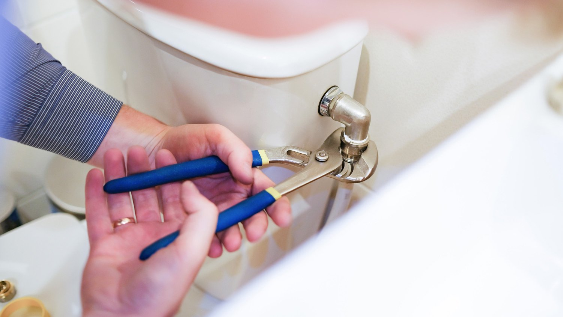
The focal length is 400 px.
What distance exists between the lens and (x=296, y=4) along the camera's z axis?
33cm

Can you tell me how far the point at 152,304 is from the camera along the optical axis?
0.25m

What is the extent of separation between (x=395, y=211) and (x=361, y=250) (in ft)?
0.12

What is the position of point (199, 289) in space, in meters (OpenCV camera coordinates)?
(-0.13, 0.21, 0.64)

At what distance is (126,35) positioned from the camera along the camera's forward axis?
430 mm

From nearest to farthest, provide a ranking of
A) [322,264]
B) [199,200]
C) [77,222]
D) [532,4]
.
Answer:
[322,264], [199,200], [532,4], [77,222]

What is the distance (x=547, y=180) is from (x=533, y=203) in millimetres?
21

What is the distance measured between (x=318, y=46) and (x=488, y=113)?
0.53 ft

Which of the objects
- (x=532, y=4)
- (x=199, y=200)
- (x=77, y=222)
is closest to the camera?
(x=199, y=200)

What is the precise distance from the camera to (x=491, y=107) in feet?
1.03

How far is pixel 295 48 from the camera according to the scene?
1.23 ft

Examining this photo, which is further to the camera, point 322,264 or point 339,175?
point 339,175

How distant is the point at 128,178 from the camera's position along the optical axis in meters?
0.36

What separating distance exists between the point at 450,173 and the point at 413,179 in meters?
0.04

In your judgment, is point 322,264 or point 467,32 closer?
point 322,264

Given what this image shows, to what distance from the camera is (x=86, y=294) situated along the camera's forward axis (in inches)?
11.3

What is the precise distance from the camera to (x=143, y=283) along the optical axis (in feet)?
0.82

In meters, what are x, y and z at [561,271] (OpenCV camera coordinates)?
(0.22, 0.09, 0.31)

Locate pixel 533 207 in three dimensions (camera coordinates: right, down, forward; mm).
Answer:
(204, 40, 327)

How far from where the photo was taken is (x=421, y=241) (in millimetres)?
267

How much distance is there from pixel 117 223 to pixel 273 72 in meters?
0.19

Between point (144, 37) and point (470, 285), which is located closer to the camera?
point (470, 285)

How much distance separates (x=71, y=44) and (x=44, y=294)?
15.0 inches
